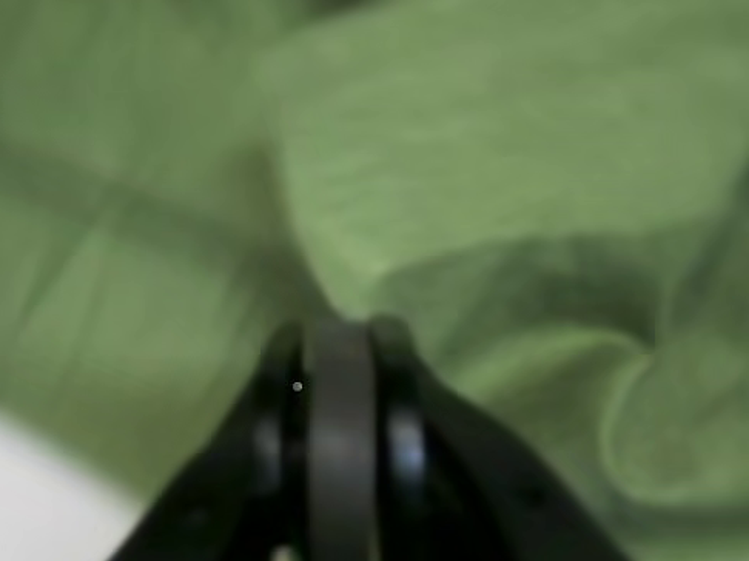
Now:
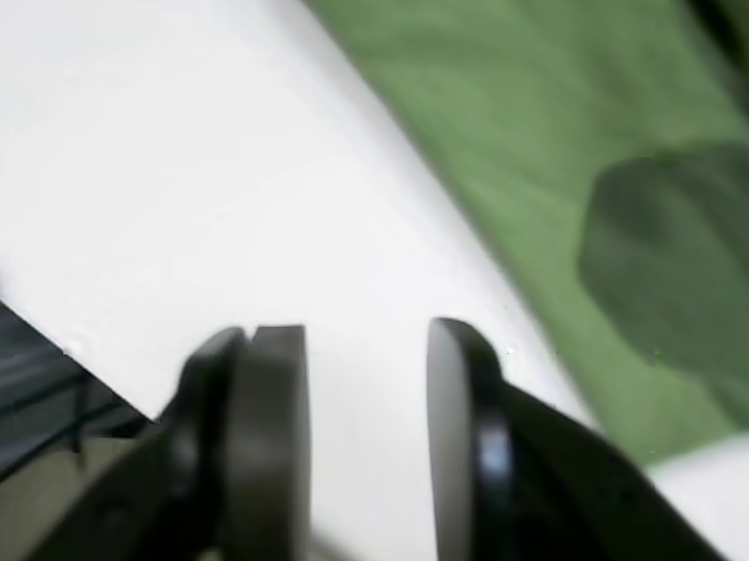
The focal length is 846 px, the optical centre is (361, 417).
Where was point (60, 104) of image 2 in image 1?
out of view
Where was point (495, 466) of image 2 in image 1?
on the gripper
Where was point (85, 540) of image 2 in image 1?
on the gripper
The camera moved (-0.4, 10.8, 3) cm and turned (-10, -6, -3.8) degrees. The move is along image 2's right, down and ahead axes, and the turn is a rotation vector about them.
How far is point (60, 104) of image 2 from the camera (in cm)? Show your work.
Same point in image 1: out of view, so can't triangulate
Depth ≈ 26.6 cm
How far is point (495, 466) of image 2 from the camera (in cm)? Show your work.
Same point in image 1: it moves with the camera, so can't triangulate
Depth ≈ 8.8 cm
